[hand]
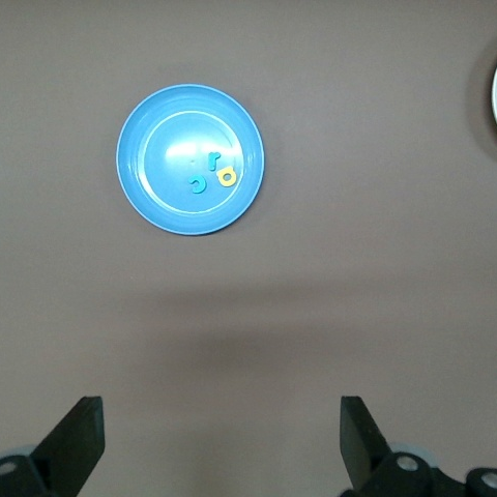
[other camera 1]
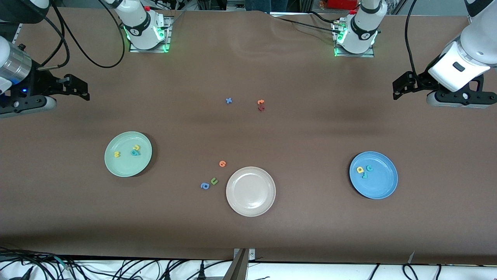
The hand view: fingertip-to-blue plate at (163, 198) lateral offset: 10.9 cm left
